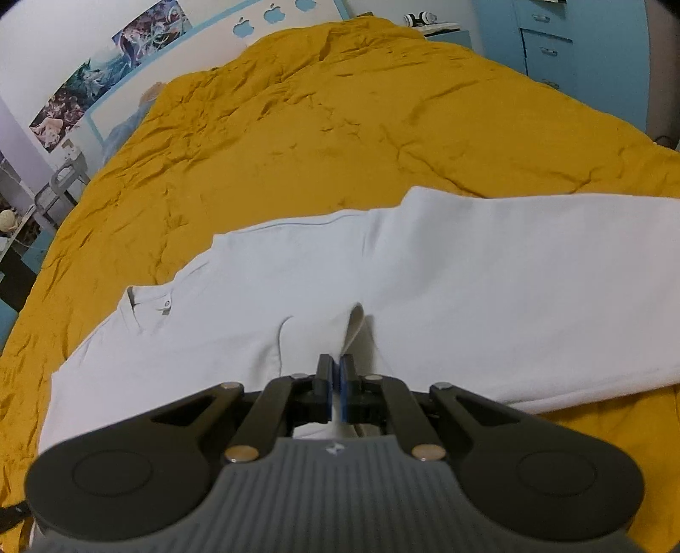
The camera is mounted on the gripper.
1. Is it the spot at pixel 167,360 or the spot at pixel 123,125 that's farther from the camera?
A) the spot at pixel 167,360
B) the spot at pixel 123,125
B
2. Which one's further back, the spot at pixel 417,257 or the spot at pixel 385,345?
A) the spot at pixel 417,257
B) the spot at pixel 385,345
A
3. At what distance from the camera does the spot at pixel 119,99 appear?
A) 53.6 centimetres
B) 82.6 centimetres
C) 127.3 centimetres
C
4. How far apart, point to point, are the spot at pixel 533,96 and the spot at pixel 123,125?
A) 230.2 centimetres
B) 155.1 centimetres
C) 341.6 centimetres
B
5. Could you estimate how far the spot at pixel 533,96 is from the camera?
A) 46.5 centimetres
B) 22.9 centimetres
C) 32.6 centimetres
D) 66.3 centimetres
C
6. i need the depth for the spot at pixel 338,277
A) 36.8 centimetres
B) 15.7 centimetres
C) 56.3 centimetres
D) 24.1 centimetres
D
